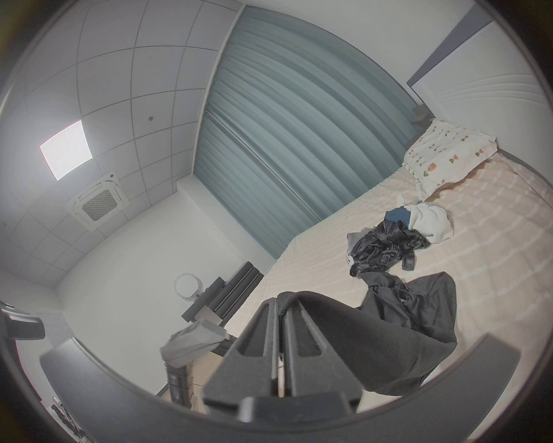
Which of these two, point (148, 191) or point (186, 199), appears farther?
point (186, 199)

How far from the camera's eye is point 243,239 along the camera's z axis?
3172 mm

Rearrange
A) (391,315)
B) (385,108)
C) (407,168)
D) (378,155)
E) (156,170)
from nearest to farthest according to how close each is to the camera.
(391,315) → (407,168) → (385,108) → (378,155) → (156,170)

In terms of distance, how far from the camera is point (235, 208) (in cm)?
304.1

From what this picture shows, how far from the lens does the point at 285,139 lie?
1666 mm

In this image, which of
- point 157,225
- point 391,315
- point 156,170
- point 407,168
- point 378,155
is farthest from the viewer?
point 157,225

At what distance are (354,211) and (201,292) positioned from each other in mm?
2978

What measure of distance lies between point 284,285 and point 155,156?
2.744 meters

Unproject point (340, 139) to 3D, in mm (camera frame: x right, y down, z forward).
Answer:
(674, -852, 1348)

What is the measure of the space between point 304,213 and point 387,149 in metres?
1.344

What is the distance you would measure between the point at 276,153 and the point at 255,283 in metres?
2.404

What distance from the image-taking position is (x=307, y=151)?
162.2 centimetres

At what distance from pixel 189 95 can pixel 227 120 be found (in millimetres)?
710

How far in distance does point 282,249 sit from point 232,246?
1062 millimetres

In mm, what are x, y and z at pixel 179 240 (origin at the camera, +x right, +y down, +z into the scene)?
(-2049, 392, 2818)

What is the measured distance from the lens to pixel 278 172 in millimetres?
2005

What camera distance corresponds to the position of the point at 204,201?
120.99 inches

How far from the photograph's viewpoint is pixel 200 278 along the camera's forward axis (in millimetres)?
2713

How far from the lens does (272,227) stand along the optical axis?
2.754 metres

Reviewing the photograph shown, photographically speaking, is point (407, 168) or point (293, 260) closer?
point (407, 168)

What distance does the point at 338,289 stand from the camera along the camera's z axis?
1.961 feet

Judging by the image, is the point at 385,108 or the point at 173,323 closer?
the point at 385,108

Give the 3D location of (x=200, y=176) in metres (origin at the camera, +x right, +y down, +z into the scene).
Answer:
(-1.692, -1.027, 3.088)
